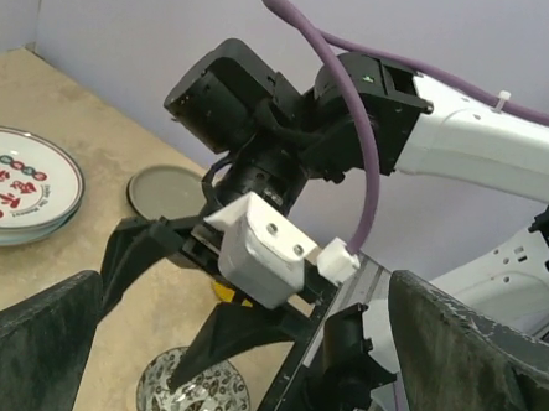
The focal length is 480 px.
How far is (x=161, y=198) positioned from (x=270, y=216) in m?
0.495

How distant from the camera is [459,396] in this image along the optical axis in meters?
0.095

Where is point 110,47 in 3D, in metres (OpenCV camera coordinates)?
(-0.293, -0.283, 0.855)

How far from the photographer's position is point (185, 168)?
785 mm

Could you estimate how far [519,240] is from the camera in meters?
0.410

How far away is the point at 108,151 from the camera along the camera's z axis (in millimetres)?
779

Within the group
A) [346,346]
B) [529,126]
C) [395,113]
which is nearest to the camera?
[395,113]

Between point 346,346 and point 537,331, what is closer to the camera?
point 346,346

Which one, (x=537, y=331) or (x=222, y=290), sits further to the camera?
(x=537, y=331)

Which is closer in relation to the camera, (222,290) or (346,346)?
(346,346)

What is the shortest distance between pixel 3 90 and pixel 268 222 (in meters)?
0.711

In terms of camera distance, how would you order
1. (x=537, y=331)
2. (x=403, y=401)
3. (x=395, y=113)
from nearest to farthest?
1. (x=395, y=113)
2. (x=403, y=401)
3. (x=537, y=331)

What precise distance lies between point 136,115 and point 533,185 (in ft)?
2.378

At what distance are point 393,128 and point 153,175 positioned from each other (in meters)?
0.516

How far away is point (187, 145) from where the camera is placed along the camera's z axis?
2.863 feet

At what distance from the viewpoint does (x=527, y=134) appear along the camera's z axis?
12.56 inches

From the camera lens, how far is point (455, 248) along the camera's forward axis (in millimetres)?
759

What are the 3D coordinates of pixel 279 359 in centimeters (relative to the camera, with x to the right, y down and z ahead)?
(0.6, 20.1, 62.8)

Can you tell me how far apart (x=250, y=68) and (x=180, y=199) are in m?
0.451

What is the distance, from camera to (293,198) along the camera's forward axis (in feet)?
1.177

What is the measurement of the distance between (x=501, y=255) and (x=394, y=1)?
381 mm

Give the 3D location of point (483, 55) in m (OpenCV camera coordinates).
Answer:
(0.269, -0.193, 0.614)

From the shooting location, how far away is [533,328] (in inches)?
29.22
